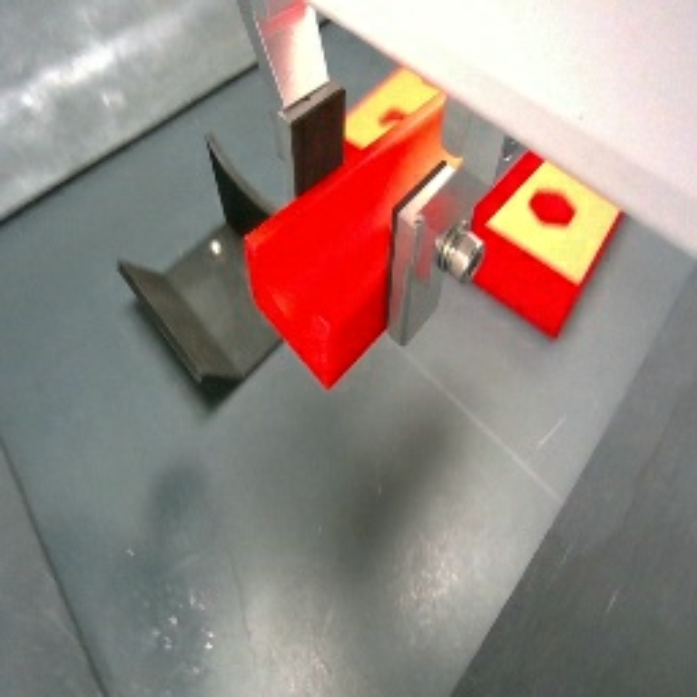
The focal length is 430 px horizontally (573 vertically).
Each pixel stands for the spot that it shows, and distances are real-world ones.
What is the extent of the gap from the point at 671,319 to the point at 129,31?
573 millimetres

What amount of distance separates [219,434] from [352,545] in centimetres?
11.3

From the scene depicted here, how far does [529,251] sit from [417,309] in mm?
224

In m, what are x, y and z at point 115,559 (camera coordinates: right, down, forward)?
(-0.143, 0.101, 0.267)

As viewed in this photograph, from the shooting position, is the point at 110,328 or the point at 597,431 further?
the point at 110,328

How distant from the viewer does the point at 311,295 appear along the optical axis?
0.12 m

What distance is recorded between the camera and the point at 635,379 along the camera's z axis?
0.31 meters

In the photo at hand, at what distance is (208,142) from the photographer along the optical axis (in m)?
0.35

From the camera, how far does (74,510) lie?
0.28 metres

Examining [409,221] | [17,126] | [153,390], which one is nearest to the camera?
[409,221]

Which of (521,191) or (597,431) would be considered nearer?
(597,431)

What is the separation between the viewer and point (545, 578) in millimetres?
232

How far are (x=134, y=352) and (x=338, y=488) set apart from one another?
189mm

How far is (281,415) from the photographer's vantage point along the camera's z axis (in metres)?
0.31

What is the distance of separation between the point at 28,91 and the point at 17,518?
34.2 centimetres

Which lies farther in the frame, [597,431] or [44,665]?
[597,431]

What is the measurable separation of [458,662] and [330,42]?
1.833 feet

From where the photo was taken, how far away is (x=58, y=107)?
441 mm

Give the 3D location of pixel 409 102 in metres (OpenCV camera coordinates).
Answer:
(0.065, -0.175, 0.401)

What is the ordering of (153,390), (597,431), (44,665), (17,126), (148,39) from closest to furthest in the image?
1. (44,665)
2. (597,431)
3. (153,390)
4. (17,126)
5. (148,39)

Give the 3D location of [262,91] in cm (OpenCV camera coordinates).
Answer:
(-9.5, -23.6, 51.7)

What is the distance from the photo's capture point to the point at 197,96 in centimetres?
50.6

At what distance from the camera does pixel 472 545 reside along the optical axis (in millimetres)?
261
